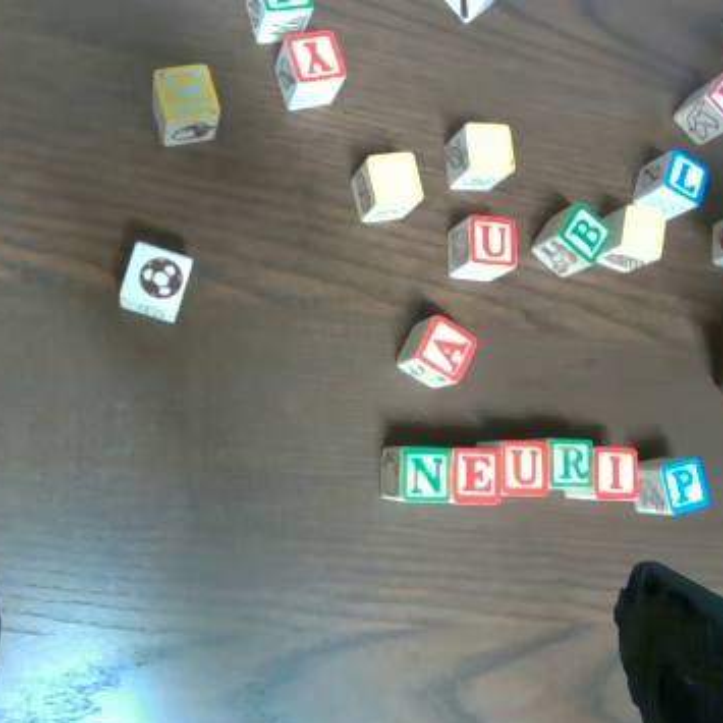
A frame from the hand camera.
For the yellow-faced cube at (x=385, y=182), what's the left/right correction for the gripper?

Right 47 mm

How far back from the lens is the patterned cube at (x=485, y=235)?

387 mm

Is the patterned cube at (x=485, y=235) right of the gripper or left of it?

Right

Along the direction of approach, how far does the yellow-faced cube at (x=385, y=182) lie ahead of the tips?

312 mm

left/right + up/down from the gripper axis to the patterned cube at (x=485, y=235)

Right 107 mm and down 28 mm

